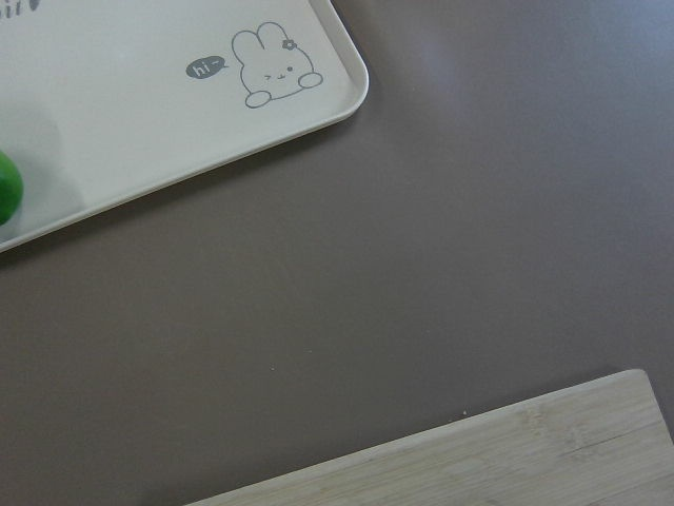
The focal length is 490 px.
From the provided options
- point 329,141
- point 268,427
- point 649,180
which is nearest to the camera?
point 268,427

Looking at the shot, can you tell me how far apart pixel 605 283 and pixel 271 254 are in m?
0.24

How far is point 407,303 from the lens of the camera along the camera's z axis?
32.7cm

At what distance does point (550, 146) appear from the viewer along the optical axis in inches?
14.60

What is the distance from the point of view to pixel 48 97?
332mm

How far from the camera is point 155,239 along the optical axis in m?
0.32

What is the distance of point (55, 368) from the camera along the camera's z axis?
0.29 metres

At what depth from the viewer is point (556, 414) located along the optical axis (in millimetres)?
304

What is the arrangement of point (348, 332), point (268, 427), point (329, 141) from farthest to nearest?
point (329, 141), point (348, 332), point (268, 427)

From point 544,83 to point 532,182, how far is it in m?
0.09

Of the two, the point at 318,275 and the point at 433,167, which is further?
the point at 433,167

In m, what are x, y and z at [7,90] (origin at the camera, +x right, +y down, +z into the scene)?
(-0.224, -0.113, 0.330)

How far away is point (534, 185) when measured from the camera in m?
0.36

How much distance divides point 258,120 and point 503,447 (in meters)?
0.27

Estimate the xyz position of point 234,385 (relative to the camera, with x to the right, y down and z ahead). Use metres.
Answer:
(-0.063, 0.079, 0.301)

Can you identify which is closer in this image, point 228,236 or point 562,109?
point 228,236

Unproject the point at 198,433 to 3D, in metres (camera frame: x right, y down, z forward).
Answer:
(-0.083, 0.106, 0.292)

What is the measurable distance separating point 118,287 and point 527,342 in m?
0.27

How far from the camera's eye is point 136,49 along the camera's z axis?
1.148 feet

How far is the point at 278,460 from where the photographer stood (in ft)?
0.96

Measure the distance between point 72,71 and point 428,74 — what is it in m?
0.26

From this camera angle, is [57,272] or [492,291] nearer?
[57,272]

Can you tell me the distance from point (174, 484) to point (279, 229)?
0.17 metres
